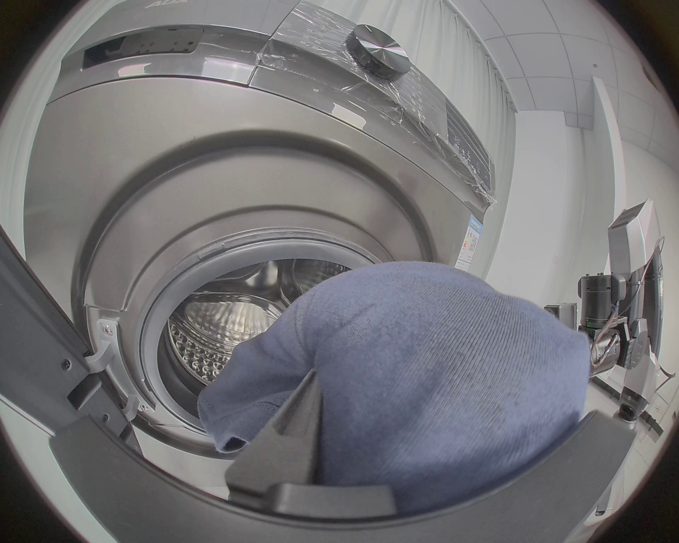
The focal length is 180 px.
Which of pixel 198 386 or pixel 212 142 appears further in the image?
pixel 198 386

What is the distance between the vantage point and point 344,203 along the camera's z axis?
15.0cm

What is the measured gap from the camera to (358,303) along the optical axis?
73 millimetres

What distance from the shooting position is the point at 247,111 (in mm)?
85

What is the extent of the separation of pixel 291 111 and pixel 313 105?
1.6cm

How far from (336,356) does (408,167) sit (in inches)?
6.68

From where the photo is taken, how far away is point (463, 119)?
0.175m

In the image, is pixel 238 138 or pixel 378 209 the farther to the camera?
pixel 378 209

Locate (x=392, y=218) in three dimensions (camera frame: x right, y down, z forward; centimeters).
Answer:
(5.3, -5.3, 17.6)

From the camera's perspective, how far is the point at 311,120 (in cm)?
10.3

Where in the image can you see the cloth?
(439, 368)

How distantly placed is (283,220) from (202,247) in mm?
62

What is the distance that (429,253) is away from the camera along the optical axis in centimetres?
21.9

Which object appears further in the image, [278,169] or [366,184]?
[366,184]

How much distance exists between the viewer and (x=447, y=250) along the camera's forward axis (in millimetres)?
233

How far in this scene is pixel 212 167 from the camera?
9.6 centimetres

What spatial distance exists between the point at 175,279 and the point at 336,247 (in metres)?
0.127

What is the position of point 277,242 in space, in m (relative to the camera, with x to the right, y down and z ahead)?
(-0.046, -0.021, 0.131)
